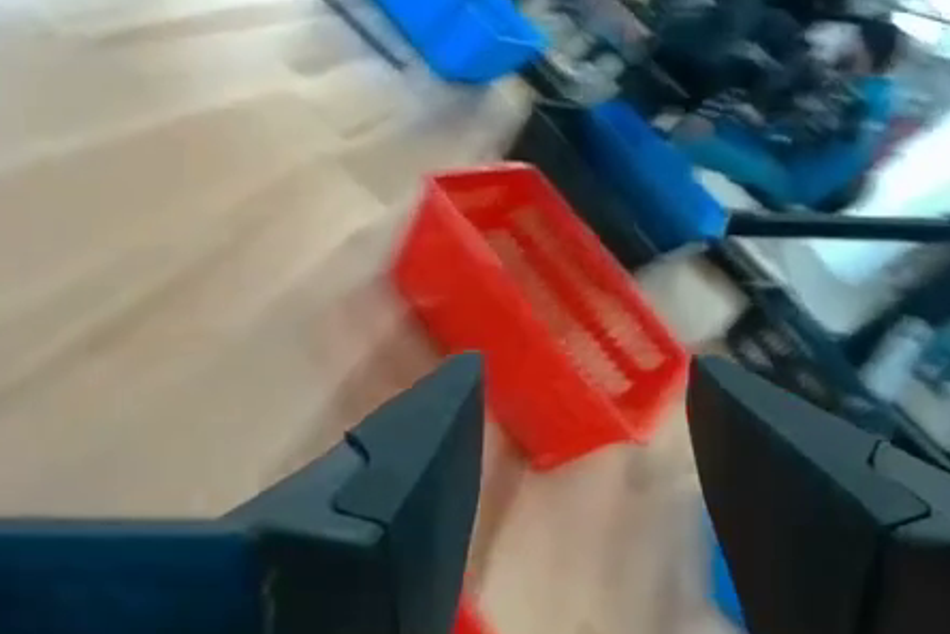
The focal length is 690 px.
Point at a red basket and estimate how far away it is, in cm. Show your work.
Location: (558, 370)
Edges: (435, 178), (632, 441)
Span in pixels = √((632 - 435)² + (441 - 178)²) = 329 px
Physical span ≈ 15.1 cm
Distance from the camera = focal length · physical span / span in pixels = 690 · 15.1 / 329 = 31.7 cm
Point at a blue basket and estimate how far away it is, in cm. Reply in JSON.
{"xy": [468, 28], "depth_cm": 54.8}
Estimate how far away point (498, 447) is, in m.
0.32
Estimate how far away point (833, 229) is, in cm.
72.6
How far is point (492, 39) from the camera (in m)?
0.55
